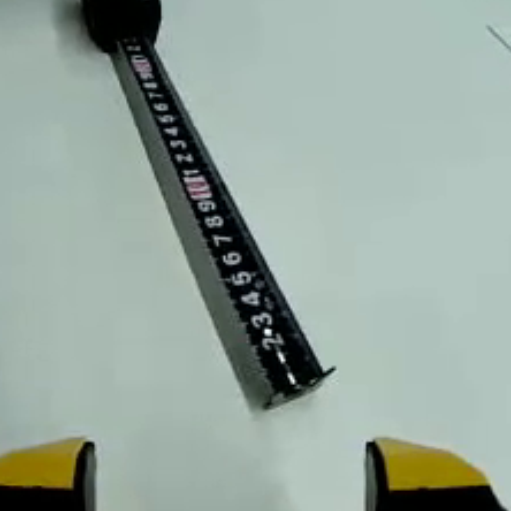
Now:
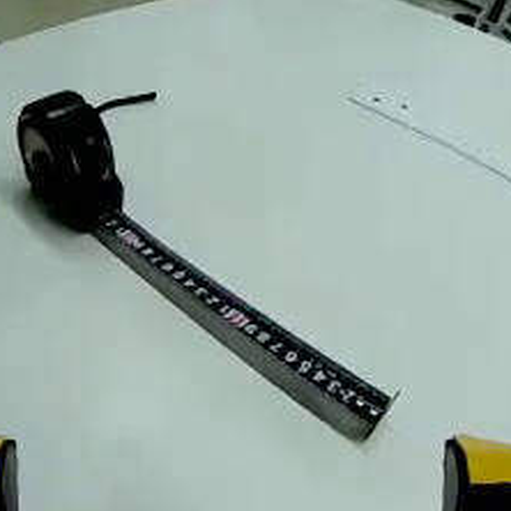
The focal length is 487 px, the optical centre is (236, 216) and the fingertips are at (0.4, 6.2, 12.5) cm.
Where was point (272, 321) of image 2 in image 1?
[235, 206]
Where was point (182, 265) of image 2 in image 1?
[178, 111]
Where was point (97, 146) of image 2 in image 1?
out of view
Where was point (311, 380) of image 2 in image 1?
[238, 303]
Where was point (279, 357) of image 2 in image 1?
[216, 257]
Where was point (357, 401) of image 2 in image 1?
[280, 355]
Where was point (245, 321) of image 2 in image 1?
[205, 194]
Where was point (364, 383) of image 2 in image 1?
[302, 335]
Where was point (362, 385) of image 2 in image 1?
[298, 336]
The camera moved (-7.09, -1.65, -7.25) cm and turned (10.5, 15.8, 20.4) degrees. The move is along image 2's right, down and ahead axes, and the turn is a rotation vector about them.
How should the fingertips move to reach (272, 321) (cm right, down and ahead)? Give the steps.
Match in image 1: (235, 206)
Lens distortion: small
Without the rotation = (235, 206) rotated by (-10.5, -15.8, -20.4) degrees = (112, 322)
Shift in x = 112 − 272 = -160 px
Pixels from centre = 112 − 236 = -124 px
Depth = (focal length × move right − pixels from centre × move ahead) ÷ shift = (487 × (-7.09) − (-124) × (-7.25)) ÷ (-160) = (-3452.83 − 899) ÷ (-160) = -4351.83 ÷ (-160) = 27.2 cm
Right of the camera = (x − centre x) × depth ÷ focal length = (272 − 236) × 27.2 ÷ 487 = 2.0 cm
Down from the camera = (y − centre y) × depth ÷ focal length = (321 − 216) × 27.2 ÷ 487 = 5.9 cm
Offset = (right, down, depth) − fingertips = (2.0, 5.9, 27.2) − (0.4, 6.2, 12.5) = (1.6, -0.3, 14.7) cm
Between the fingers? no
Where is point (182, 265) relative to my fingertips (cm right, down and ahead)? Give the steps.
Match in image 1: (178, 111)
Lens distortion: small
Without the rotation = (178, 111) rotated by (-10.5, -15.8, -20.4) degrees = (18, 249)
Shift in x = 18 − 182 = -164 px
Pixels from centre = 18 − 236 = -218 px
Depth = (focal length × move right − pixels from centre × move ahead) ÷ shift = (487 × (-7.09) − (-218) × (-7.25)) ÷ (-164) = (-3452.83 − 1580.5) ÷ (-164) = -5033.33 ÷ (-164) = 30.7 cm
Right of the camera = (x − centre x) × depth ÷ focal length = (182 − 236) × 30.7 ÷ 487 = -3.4 cm
Down from the camera = (y − centre y) × depth ÷ focal length = (265 − 216) × 30.7 ÷ 487 = 3.1 cm
Offset = (right, down, depth) − fingertips = (-3.4, 3.1, 30.7) − (0.4, 6.2, 12.5) = (-3.8, -3.1, 18.2) cm
Between the fingers? no
